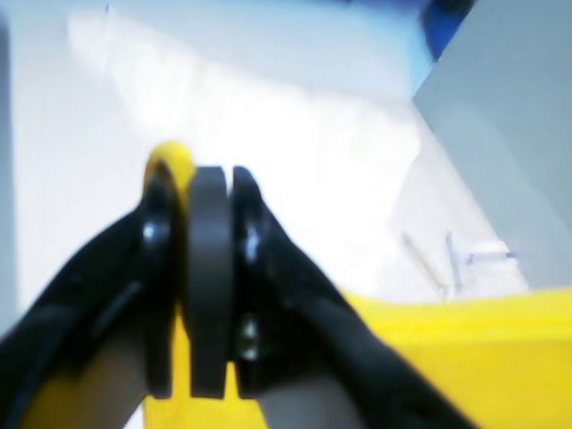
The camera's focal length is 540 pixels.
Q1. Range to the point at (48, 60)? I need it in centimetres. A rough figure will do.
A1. 89

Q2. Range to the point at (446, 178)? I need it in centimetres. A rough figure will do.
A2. 99

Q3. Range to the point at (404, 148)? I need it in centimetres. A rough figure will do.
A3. 100

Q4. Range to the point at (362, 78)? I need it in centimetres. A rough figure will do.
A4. 111

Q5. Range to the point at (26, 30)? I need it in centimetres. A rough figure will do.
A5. 92

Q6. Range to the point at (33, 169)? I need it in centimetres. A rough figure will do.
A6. 73

